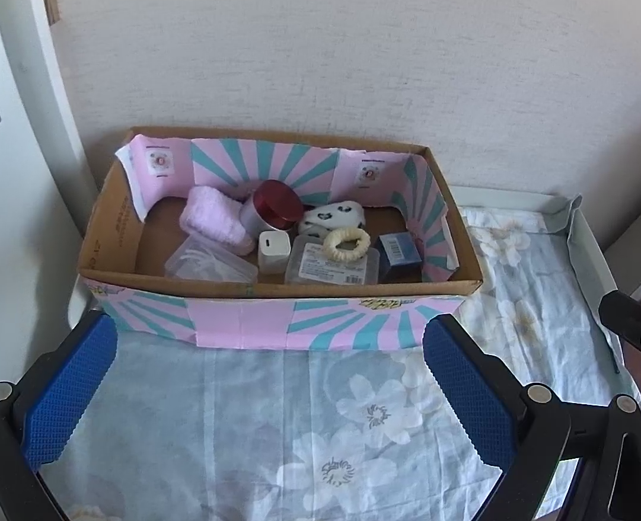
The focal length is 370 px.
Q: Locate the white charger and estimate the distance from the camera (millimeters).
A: (x=274, y=249), 347 mm
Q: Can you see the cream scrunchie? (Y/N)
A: Y
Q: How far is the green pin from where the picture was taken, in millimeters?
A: not in view
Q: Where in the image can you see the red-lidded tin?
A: (x=274, y=203)
